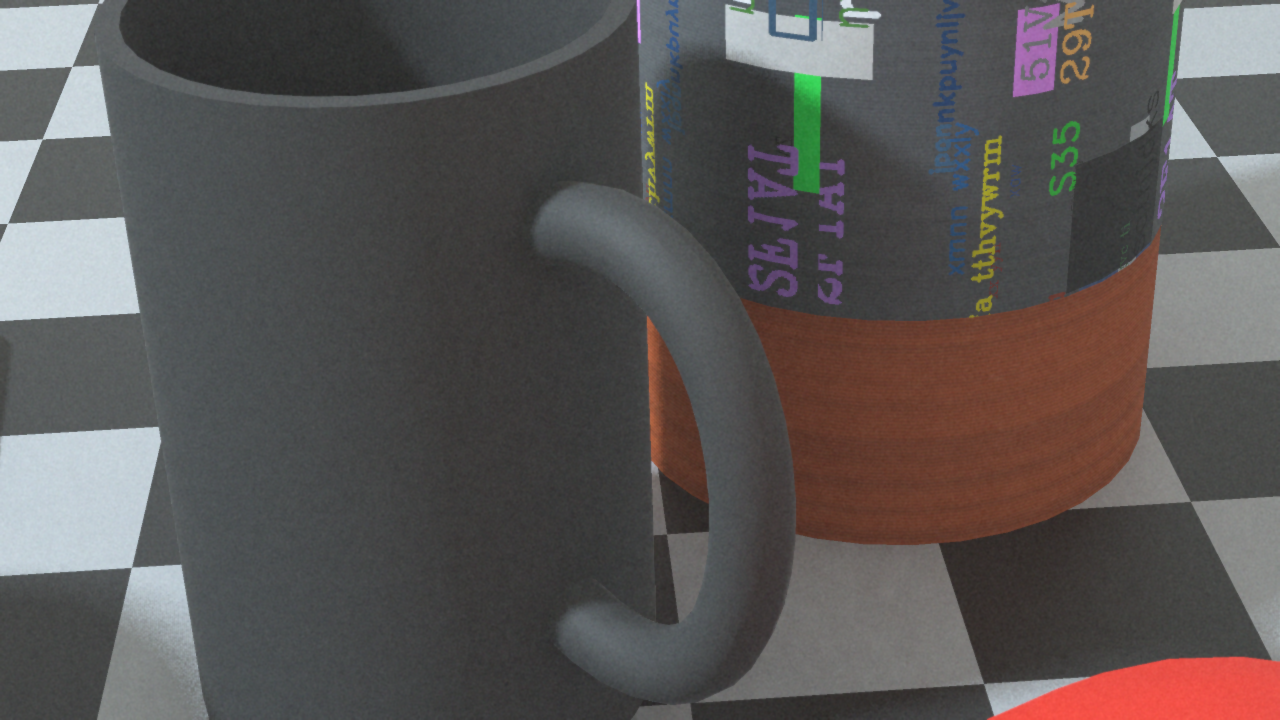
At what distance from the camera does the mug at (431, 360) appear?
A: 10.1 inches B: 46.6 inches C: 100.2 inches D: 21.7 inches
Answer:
A
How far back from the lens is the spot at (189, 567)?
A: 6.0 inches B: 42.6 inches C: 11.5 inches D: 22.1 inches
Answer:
C
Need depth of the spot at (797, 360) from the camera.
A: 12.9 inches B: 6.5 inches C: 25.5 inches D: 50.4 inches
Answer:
A
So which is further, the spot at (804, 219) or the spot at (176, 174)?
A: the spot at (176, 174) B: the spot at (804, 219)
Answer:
B
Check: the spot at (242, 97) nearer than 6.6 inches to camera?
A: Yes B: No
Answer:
B
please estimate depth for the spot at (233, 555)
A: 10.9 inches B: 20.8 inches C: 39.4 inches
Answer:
A
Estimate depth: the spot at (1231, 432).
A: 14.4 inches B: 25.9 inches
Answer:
A
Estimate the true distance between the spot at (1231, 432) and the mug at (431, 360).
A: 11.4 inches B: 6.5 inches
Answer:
B
